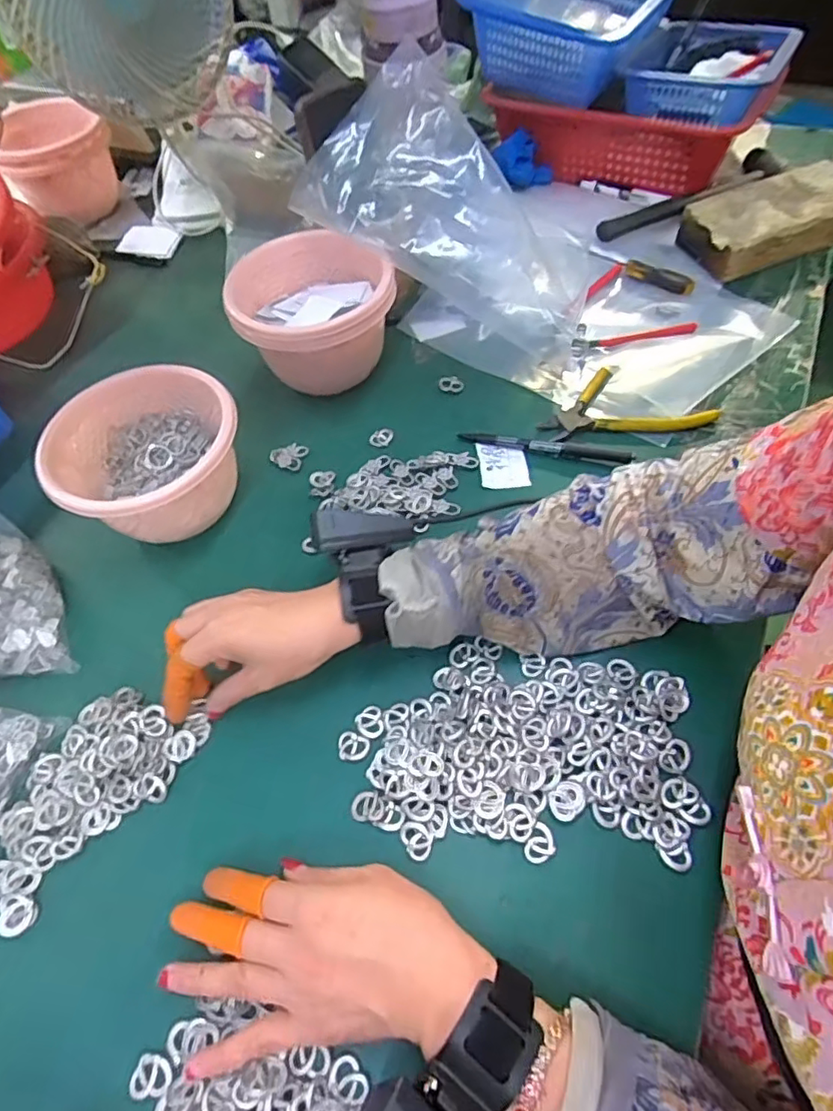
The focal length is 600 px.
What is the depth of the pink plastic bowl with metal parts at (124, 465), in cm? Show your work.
Opposite edges: (34, 456), (236, 456)
Actual span parallel to the image plane ≈ 16.7 cm
Span in pixels = 236 − 34 = 202 px
Depth = focal length × actual span ÷ span in pixels = 600 × 16.7 ÷ 202 = 49.6 cm
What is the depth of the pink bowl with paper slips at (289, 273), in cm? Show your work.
Opposite edges: (222, 297), (396, 297)
Actual span parallel to the image plane ≈ 16.7 cm
Span in pixels = 396 − 222 = 174 px
Depth = focal length × actual span ÷ span in pixels = 600 × 16.7 ÷ 174 = 57.6 cm
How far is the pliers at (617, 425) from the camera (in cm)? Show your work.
Opposite edges: (537, 428), (720, 415)
Actual span parallel to the image plane ≈ 16.8 cm
Span in pixels = √((720 − 537)² + (428 − 415)²) = 183 px
Depth = focal length × actual span ÷ span in pixels = 600 × 16.8 ÷ 183 = 55.1 cm
